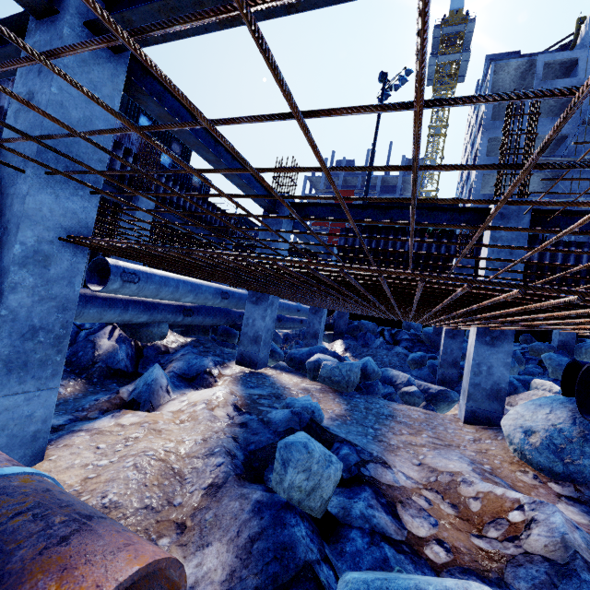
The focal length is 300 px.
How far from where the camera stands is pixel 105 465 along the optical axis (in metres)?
2.91

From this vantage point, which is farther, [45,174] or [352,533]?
[45,174]

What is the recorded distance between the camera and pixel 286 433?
11.6 ft

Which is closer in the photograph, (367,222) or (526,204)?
(526,204)

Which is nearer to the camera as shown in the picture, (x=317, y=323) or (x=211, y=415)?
(x=211, y=415)

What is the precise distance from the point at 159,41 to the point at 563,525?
545 cm

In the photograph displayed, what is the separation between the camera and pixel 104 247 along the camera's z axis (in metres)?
2.77

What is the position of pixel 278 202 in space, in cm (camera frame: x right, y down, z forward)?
(-40, -232, 738)

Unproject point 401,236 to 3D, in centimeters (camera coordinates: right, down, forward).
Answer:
(660, -363, 1830)

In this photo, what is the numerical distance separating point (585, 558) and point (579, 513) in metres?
1.29

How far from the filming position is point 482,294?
199 centimetres

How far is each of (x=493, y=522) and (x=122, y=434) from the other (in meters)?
3.98

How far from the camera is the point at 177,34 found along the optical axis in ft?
8.82

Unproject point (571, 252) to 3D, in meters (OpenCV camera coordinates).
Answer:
(2.16, -0.34, 2.31)

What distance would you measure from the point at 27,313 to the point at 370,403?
17.6 feet

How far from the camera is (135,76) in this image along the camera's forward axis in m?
3.58

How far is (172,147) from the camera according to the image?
2183cm

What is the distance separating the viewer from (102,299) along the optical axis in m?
6.05

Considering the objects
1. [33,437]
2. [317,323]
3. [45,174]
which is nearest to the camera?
[45,174]

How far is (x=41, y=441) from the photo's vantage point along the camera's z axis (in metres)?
2.95

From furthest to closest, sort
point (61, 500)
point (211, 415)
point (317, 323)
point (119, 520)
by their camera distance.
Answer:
point (317, 323), point (211, 415), point (119, 520), point (61, 500)

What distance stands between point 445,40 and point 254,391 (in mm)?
65033

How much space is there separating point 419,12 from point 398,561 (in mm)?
3095
